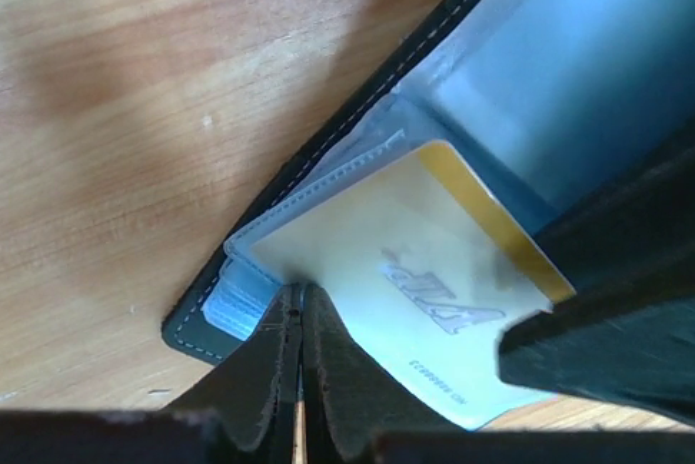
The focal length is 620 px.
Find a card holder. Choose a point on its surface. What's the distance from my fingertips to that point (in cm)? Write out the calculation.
Where the fingertips would meet: pixel (299, 296), depth ≈ 14.9 cm
Card holder: pixel (422, 68), depth ≈ 12.0 cm
Ahead = object depth − fingertip depth = 12.0 − 14.9 = -2.9 cm
Right of the fingertips ≈ 2.4 cm
Down from the fingertips ≈ -4.8 cm
Total distance = √(ahead² + right² + down²) = √((-2.9)² + 2.4² + (-4.8)²) = 6.1 cm
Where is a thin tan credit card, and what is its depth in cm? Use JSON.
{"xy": [431, 271], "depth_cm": 13.3}
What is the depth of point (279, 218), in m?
0.138
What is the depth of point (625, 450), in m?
0.032
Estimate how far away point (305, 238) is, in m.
0.137
